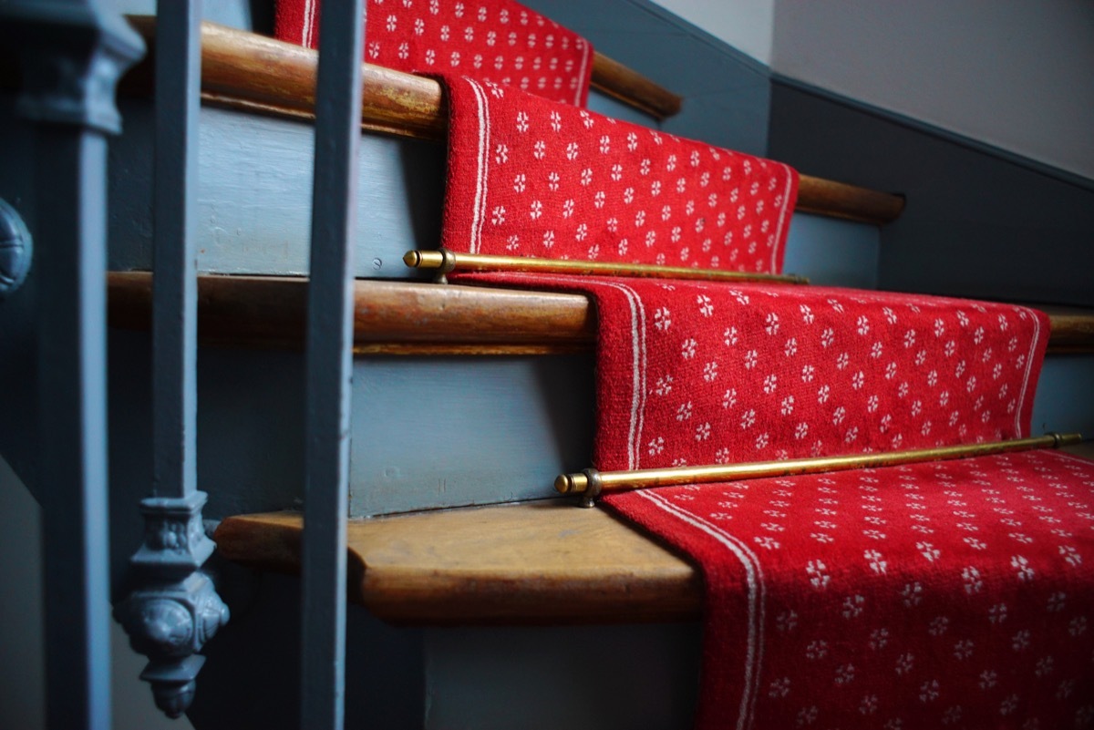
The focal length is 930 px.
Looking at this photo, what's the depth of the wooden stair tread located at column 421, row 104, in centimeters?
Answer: Approximately 114.7 cm
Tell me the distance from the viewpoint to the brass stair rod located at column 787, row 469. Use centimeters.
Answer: Approximately 113.4 cm
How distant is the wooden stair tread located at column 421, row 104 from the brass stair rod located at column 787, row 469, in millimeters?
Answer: Approximately 632 mm
